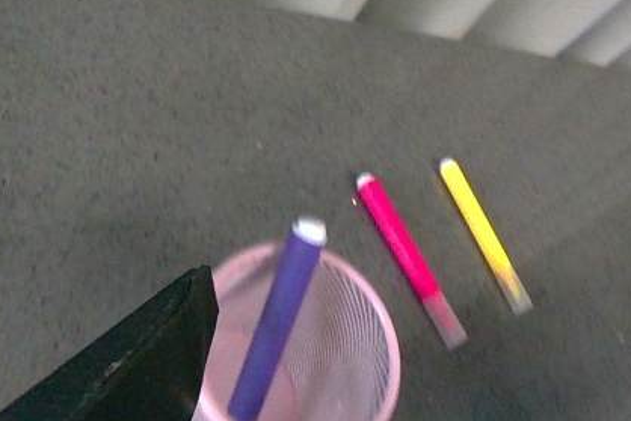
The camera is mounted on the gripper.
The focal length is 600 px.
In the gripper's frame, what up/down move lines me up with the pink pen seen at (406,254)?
19.3 cm down

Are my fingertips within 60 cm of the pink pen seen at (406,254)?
Yes

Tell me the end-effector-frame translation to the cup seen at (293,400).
6.3 cm left, 19.4 cm down, 13.4 cm forward

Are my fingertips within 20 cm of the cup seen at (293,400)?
No

